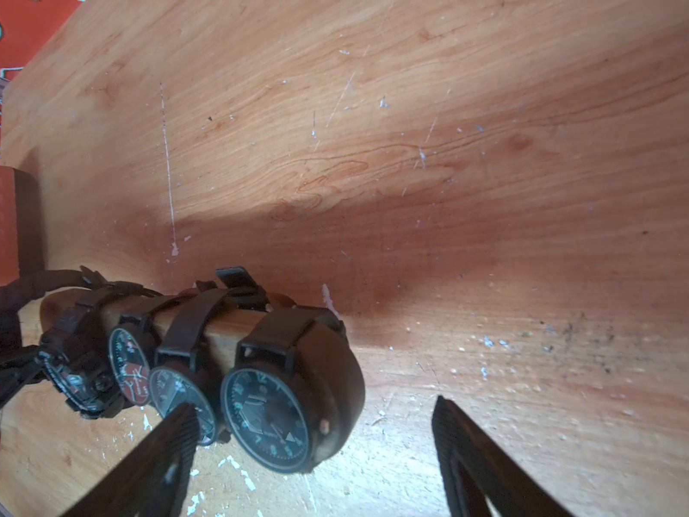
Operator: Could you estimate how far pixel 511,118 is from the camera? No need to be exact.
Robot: That's 16 centimeters.
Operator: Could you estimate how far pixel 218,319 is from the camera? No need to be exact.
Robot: That's 12 centimeters.
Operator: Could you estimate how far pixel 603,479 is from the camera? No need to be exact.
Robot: That's 14 centimeters.
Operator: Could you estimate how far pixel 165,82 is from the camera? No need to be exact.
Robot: That's 28 centimeters.
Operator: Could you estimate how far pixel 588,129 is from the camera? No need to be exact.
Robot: That's 14 centimeters.
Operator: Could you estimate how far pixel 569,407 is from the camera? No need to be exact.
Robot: That's 14 centimeters.
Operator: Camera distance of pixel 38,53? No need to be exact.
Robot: It's roughly 45 centimeters from the lens.
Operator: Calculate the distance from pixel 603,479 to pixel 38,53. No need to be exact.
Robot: I'd say 83 centimeters.
